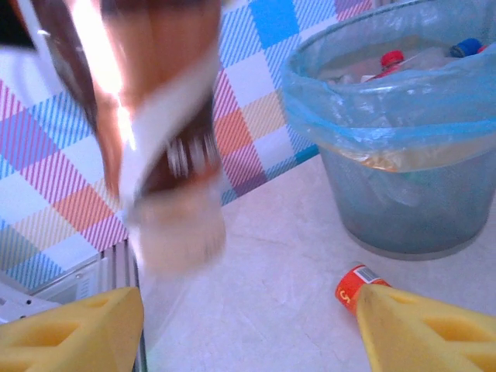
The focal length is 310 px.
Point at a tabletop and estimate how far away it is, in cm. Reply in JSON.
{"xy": [271, 248], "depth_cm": 54.0}
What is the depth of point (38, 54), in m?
0.48
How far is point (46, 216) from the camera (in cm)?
61.7
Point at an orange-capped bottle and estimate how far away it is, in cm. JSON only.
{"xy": [353, 286], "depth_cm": 37.0}
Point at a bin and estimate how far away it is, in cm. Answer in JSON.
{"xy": [387, 125], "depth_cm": 27.4}
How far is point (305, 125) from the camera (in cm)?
33.3
